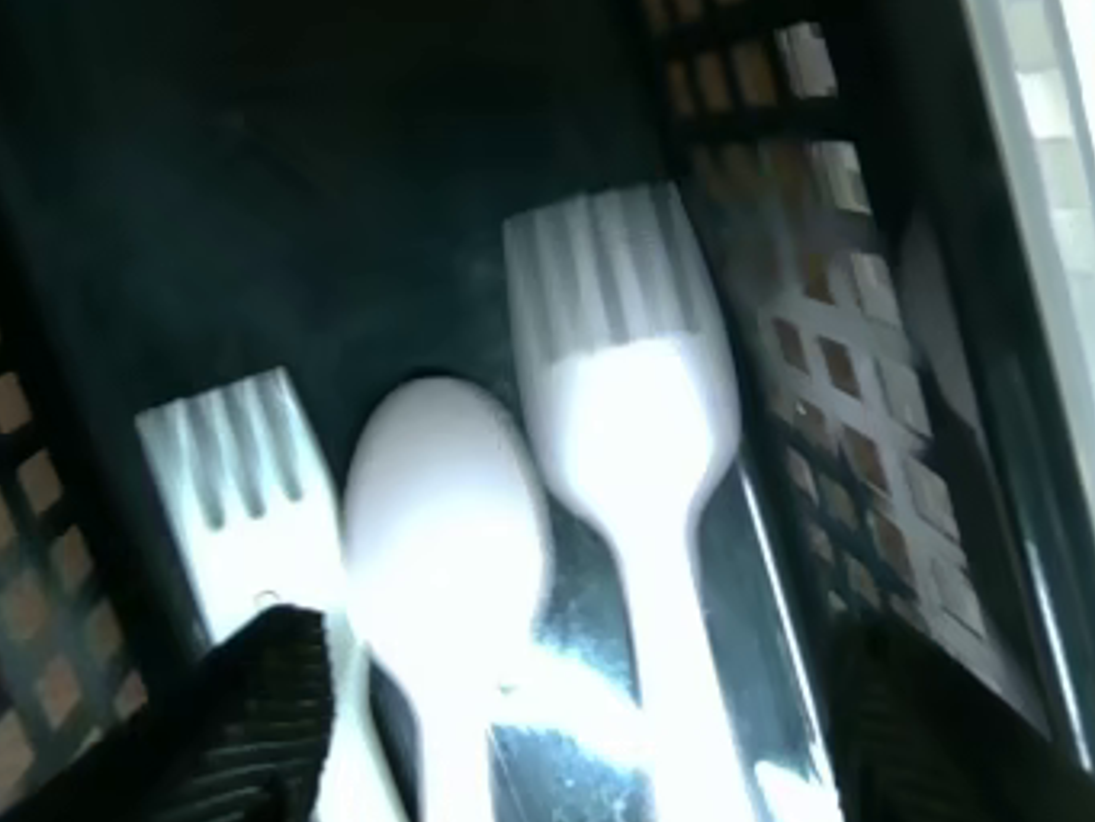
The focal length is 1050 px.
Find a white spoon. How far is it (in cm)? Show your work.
Pixel: (441, 489)
Edge pixels: (354, 624), (531, 624)
Size in the image = 531 - 354 = 177 px
Physical size ≈ 2.8 cm
Depth = focal length · physical size / size in the image = 1050 · 2.8 / 177 = 16.6 cm
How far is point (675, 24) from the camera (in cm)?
14.1
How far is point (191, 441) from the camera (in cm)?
16.6
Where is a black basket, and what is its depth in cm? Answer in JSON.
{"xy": [85, 30], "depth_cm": 15.9}
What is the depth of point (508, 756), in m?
0.183
